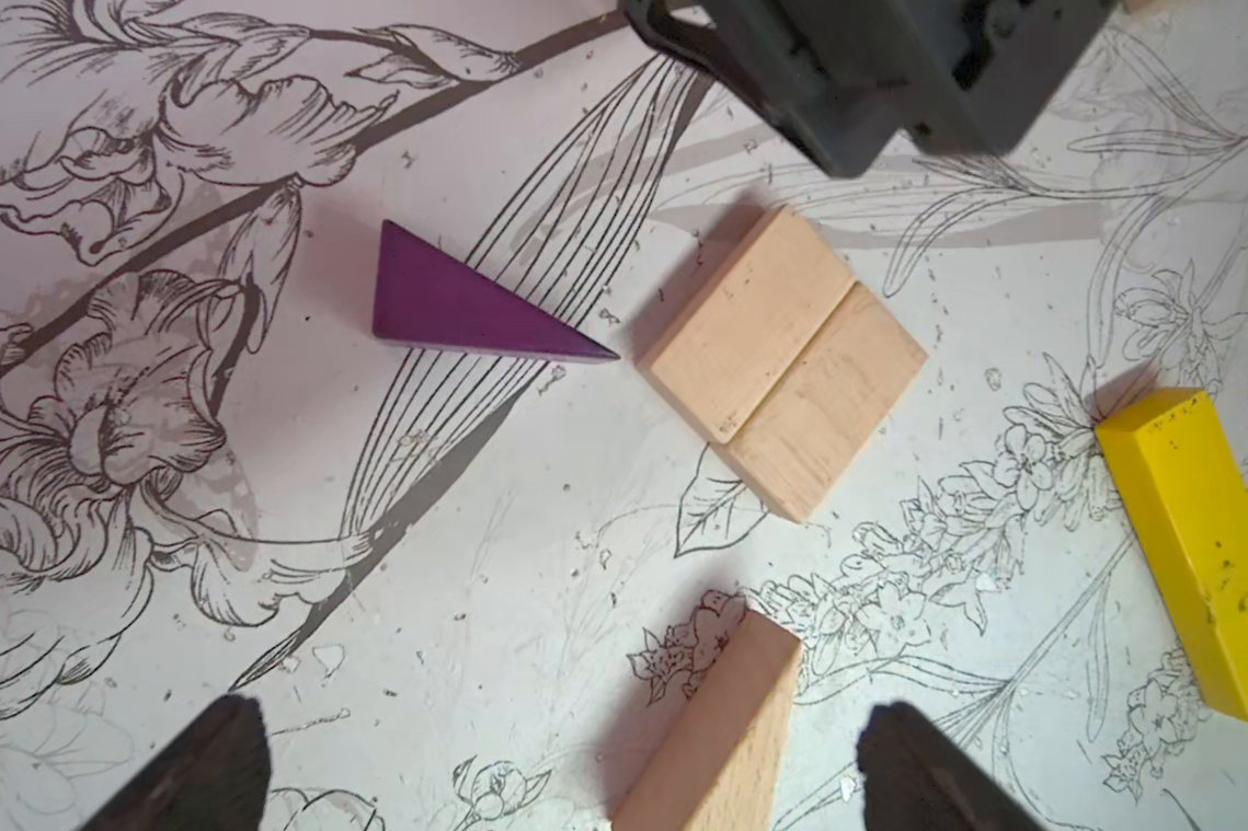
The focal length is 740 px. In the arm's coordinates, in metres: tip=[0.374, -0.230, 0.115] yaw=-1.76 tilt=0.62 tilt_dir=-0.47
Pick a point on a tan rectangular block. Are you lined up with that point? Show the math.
Tan rectangular block: at (849, 377)
Spot straight below the gripper: (496, 579)
Error right in the image ≈ 0.095 m
Error up in the image ≈ 0.051 m
Image right, in the arm's axes = (cos(yaw), sin(yaw)) = (cos(-1.76), sin(-1.76)) = (-0.188, -0.982)
Image up, in the arm's axes = (-sin(yaw), cos(yaw)) = (0.982, -0.188)
Move = error right × image right + error up × image up = 0.095 × (-0.188, -0.982) + 0.051 × (0.982, -0.188) = (0.032, -0.103) m
New position = tip + move = (0.374, -0.230) + (0.032, -0.103) = (0.406, -0.333) m
Length of the move = √(0.032² + (-0.103)²) = 0.108 m
Lined up (within 0.02 m)? 0.108 ≥ 0.02, so no
